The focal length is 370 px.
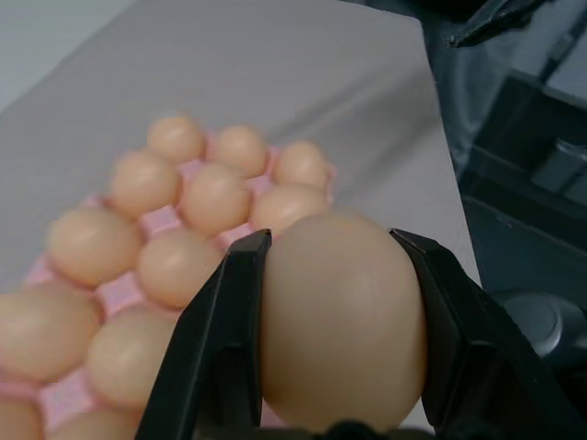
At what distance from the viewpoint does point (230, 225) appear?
0.206 m

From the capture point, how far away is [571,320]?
0.340 meters

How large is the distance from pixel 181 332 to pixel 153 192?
0.161m

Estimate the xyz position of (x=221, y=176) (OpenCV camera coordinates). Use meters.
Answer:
(-0.042, -0.025, 0.214)

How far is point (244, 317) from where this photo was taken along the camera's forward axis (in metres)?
0.062

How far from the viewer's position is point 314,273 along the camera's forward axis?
72 mm

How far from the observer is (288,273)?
0.075 metres

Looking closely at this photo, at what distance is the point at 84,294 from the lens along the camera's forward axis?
168mm

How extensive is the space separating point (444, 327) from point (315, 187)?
0.173 meters

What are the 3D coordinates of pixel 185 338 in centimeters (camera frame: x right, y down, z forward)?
(-1.9, 2.1, 6.2)

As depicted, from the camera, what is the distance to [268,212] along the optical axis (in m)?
0.193

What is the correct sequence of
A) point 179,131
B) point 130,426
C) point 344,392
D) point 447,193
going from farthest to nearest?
point 447,193
point 179,131
point 130,426
point 344,392

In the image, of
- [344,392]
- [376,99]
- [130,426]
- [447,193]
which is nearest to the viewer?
[344,392]

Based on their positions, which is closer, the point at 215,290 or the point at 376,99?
the point at 215,290

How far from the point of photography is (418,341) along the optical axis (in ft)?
0.229

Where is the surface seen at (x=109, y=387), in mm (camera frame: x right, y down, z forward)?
(-70, 64, 137)

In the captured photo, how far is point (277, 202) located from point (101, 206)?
0.098 m

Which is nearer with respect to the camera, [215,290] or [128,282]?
[215,290]

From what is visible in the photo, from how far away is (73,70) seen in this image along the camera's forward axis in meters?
0.348

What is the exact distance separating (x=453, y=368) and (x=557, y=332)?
35.7cm

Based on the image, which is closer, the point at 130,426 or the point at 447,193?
the point at 130,426

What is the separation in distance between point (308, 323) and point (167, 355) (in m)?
0.026
